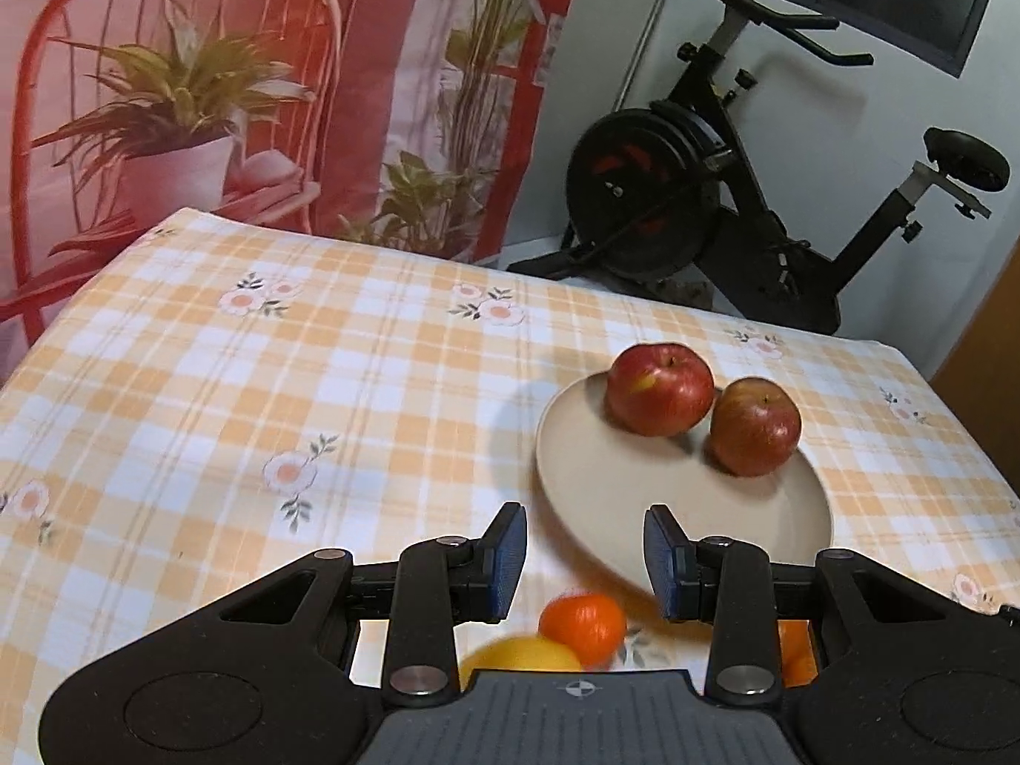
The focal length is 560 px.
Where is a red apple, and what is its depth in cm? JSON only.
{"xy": [660, 390], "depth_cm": 34.3}
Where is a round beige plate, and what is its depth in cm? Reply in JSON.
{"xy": [603, 474], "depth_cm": 33.7}
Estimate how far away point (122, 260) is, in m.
0.36
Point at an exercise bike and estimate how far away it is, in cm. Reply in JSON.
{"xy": [648, 173], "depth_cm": 136.4}
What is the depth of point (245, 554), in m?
0.23
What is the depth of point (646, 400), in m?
0.35
